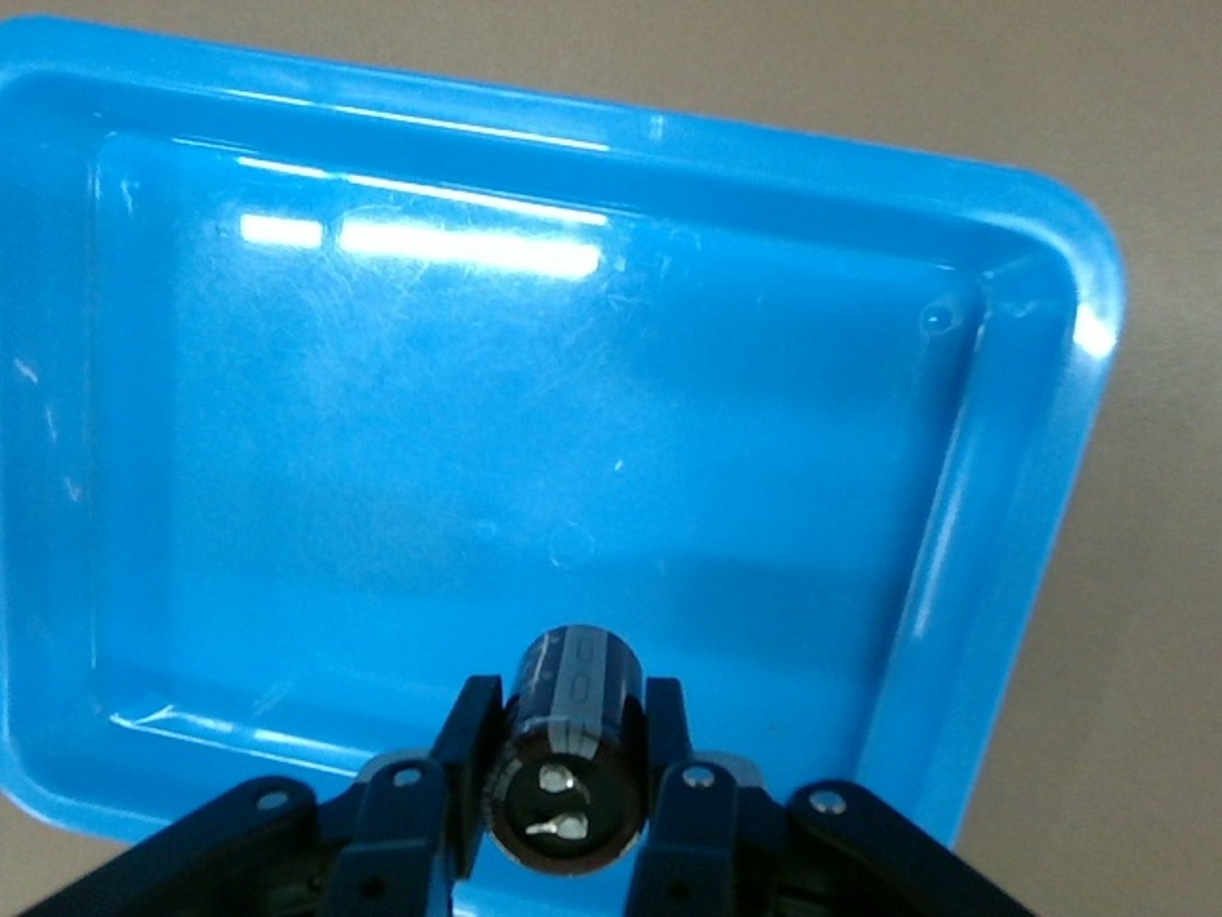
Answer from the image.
Q: If you stood in front of the camera facing into its lens, which hand would be on the side of the blue tray near <401, 373>: left or right?
A: right
Q: Suppose a half-photo thumbnail must include the part of the blue tray near <401, 373>. Which half, right or left, should it show?
A: left
